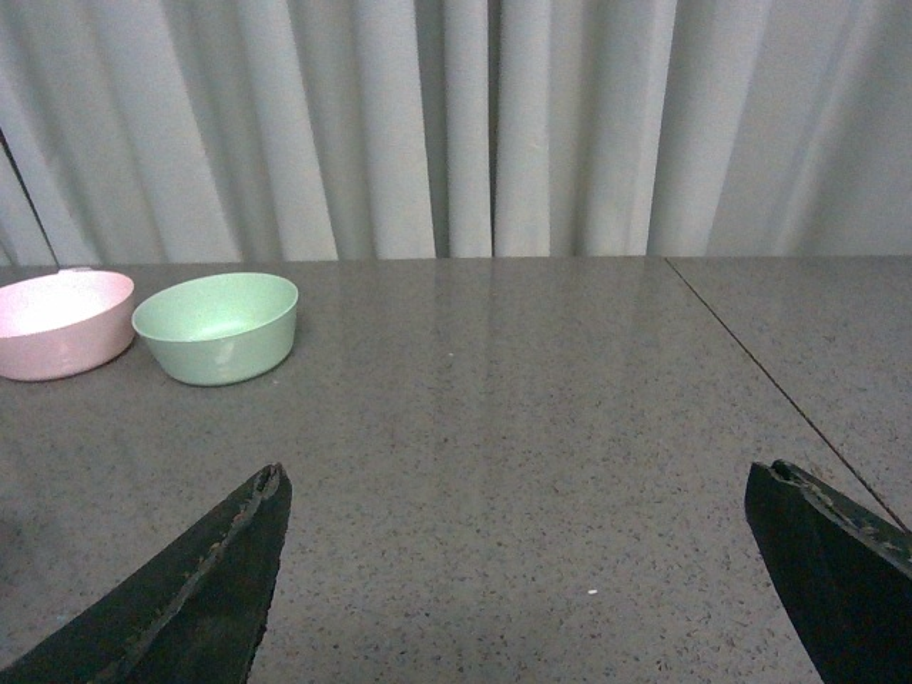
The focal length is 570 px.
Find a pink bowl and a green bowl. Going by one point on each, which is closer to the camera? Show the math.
Pink bowl: pixel (49, 348), depth ≈ 39.3 cm
Green bowl: pixel (238, 317), depth ≈ 48.1 cm
Compare the depths: 39.3 < 48.1
Closer: pink bowl
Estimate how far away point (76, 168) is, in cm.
59.7
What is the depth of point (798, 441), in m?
0.350
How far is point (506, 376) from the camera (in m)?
0.416
